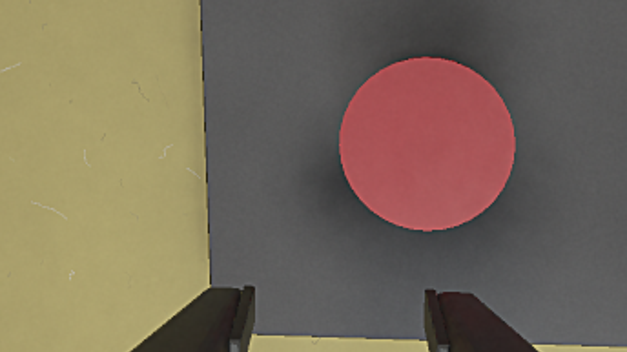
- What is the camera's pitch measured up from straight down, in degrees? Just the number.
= 13
